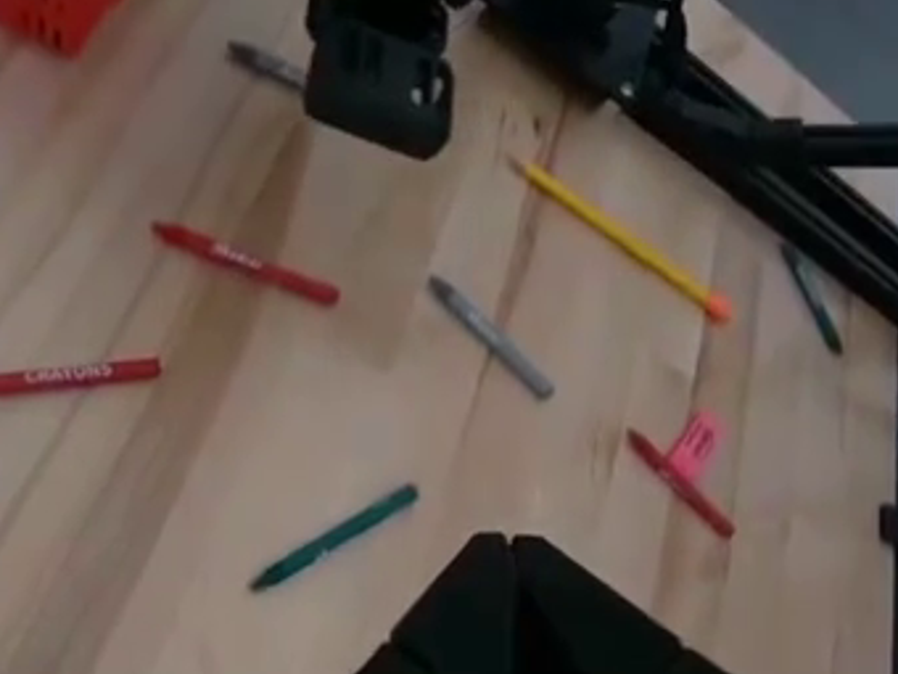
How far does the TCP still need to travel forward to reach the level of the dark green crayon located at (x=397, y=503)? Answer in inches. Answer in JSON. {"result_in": 10.2}
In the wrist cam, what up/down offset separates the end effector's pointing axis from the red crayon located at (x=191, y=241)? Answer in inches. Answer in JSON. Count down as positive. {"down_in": -0.3}
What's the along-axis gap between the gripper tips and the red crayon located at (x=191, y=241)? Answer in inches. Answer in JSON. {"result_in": 11.2}
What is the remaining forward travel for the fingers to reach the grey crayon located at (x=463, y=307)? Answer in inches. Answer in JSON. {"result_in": 13.5}
